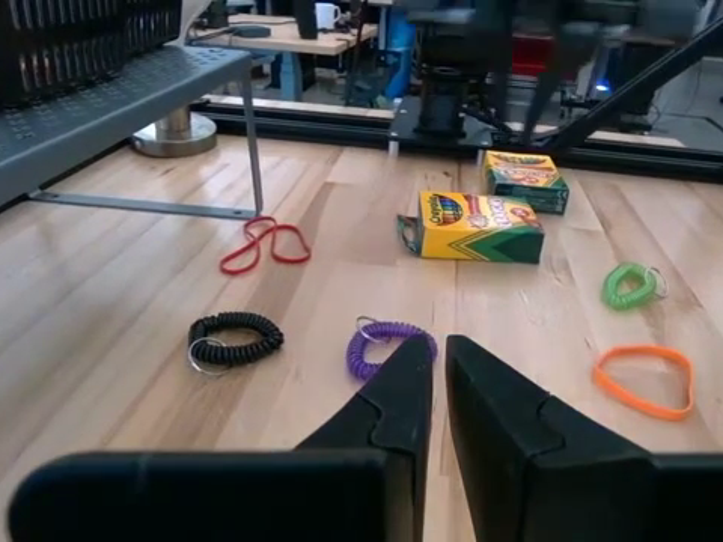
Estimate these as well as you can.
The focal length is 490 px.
**Please work out how wide the black coil at (229,356) is.
A: 1.0 inches
B: 0.5 inches
C: 2.2 inches**
C

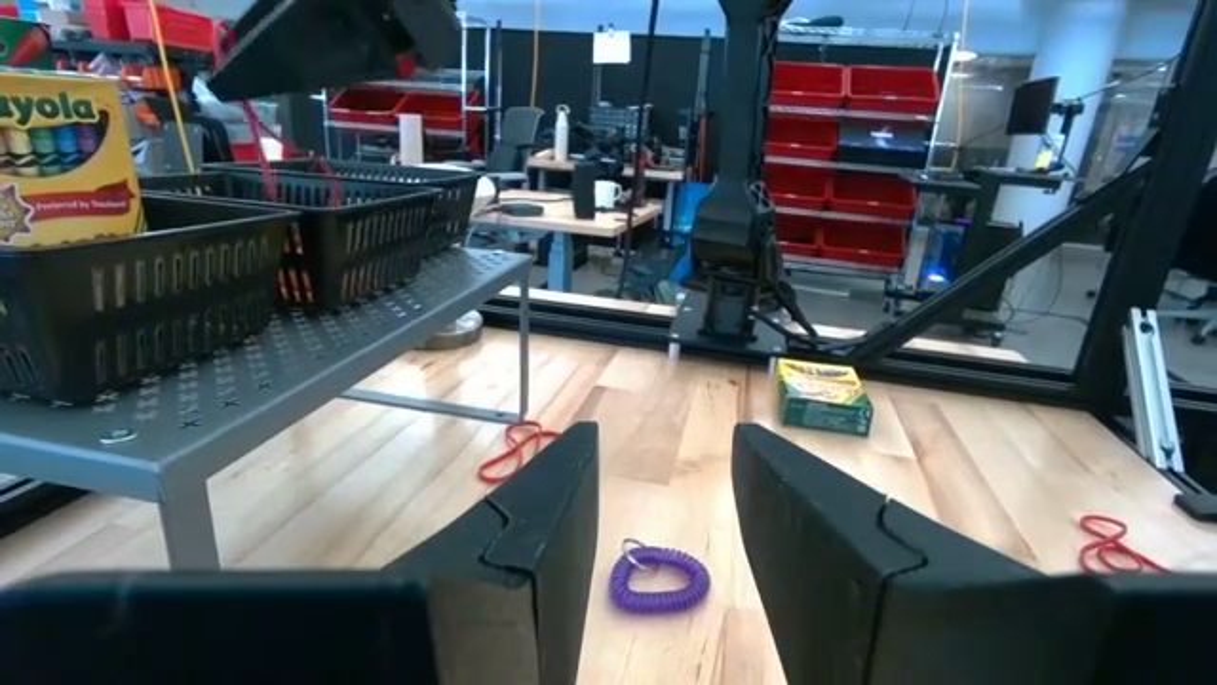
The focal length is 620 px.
**Please work out how wide the yellow-and-green cardboard crayon box at (822,396) is.
A: 3.0 inches
B: 6.1 inches**
A

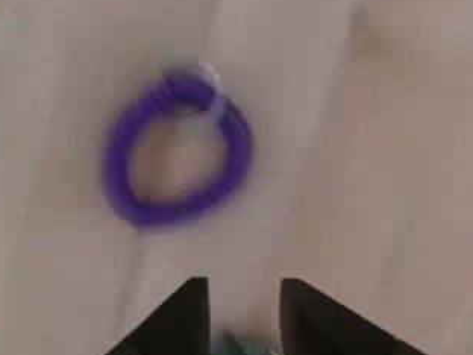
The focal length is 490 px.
**Please work out how wide the purple coil is.
A: 2.2 inches
B: 4.4 inches**
A

